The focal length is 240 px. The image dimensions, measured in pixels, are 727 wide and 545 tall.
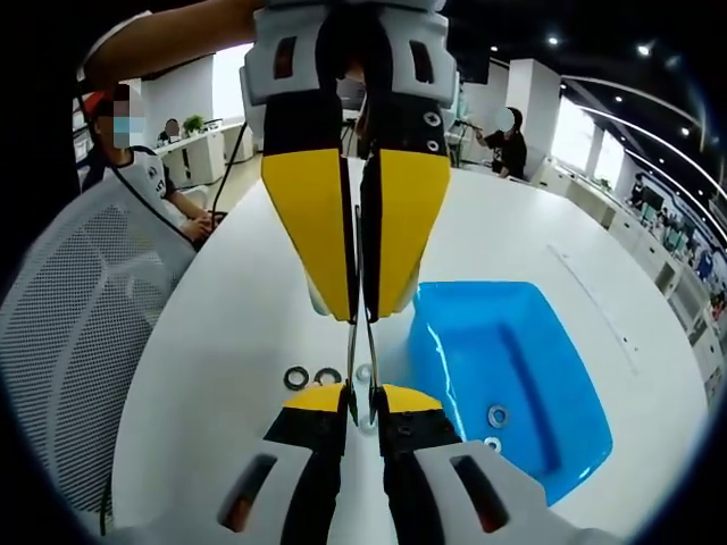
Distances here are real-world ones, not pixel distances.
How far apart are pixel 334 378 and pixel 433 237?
0.780 ft

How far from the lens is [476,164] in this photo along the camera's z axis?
203.7 cm

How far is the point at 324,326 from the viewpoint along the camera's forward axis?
0.197 meters

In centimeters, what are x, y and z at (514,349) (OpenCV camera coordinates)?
(13.5, 6.6, 18.2)

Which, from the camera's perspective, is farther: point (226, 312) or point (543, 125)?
point (543, 125)

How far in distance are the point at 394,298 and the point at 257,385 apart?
0.140 meters

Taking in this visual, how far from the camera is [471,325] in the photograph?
19.8 cm

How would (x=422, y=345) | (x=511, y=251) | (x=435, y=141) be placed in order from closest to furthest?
(x=435, y=141), (x=422, y=345), (x=511, y=251)

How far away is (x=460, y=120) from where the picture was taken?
4.605 feet

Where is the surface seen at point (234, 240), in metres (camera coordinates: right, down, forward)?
(-0.178, -0.051, 0.289)

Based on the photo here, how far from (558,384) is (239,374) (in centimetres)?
24.7

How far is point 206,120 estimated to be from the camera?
296.7 centimetres

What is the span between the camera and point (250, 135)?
10.856ft

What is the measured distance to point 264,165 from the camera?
2.15 inches

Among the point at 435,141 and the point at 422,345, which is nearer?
the point at 435,141

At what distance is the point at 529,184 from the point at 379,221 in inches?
88.79

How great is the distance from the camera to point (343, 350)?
0.182m
